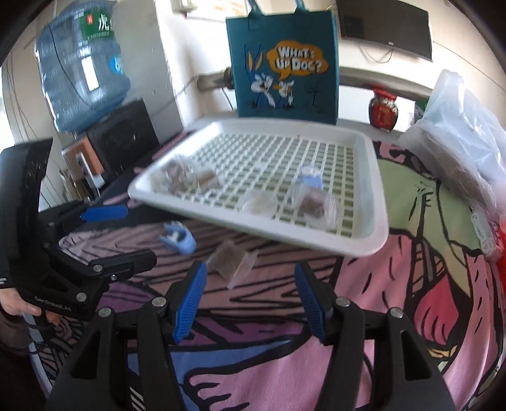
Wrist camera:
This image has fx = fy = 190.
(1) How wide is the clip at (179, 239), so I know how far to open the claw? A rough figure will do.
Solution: Around 0.03 m.
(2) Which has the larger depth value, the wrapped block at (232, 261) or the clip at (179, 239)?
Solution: The clip.
